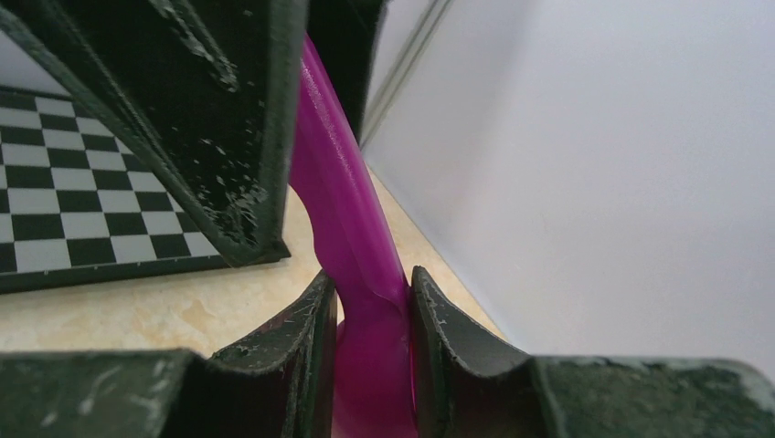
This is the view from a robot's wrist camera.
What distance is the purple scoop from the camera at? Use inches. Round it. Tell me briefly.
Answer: Approximately 5 inches.
